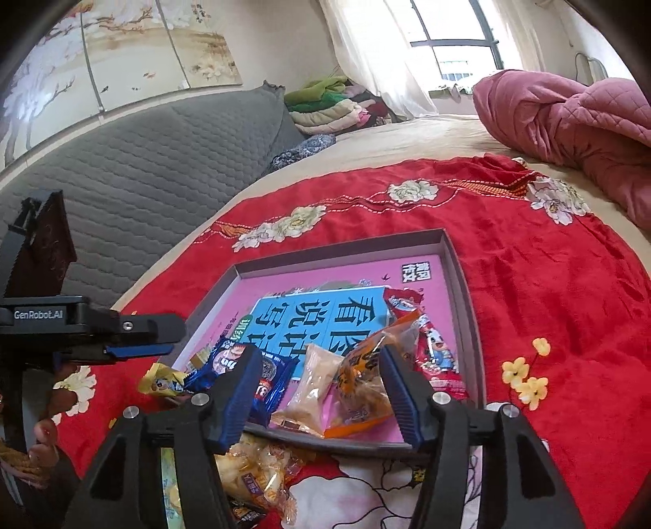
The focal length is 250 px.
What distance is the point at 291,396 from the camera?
0.186 meters

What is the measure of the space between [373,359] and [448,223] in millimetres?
249

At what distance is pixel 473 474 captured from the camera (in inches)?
3.57

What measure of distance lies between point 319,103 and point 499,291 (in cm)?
185.1

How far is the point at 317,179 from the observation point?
2.053ft

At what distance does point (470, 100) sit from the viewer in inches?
67.23

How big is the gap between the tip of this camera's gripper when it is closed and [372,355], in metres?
0.032

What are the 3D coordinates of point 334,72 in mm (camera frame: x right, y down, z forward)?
(117, -2158, 1856)

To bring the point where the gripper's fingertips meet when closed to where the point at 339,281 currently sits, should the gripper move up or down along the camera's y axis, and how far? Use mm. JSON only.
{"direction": "up", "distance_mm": 41}

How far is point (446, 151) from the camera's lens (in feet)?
1.935

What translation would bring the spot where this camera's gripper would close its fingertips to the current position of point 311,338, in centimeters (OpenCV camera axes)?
(-1.2, 1.4, 10.3)

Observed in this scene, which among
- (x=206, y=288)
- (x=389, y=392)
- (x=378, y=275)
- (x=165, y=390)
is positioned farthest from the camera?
(x=206, y=288)

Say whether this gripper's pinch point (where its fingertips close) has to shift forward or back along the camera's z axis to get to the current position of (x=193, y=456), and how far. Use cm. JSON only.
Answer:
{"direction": "back", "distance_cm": 7.9}

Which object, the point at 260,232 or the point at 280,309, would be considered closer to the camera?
the point at 280,309

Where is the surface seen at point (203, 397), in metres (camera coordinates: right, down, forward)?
(-0.043, 0.040, 0.076)

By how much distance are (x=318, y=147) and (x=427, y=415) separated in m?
1.397

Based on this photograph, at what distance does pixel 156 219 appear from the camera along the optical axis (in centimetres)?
67.7

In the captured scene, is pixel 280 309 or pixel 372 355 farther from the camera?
pixel 280 309

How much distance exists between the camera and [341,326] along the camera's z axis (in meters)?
0.232

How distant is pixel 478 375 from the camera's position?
0.122 metres

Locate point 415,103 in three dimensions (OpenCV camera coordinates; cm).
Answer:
(89.4, -174.3, 181.7)

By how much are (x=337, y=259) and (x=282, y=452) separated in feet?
0.757

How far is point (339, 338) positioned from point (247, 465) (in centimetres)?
13.3

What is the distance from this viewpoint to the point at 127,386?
235mm

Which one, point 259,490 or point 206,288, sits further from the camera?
point 206,288

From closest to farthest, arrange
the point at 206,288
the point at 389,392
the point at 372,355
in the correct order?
the point at 389,392 → the point at 372,355 → the point at 206,288

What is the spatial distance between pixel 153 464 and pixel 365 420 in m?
0.112
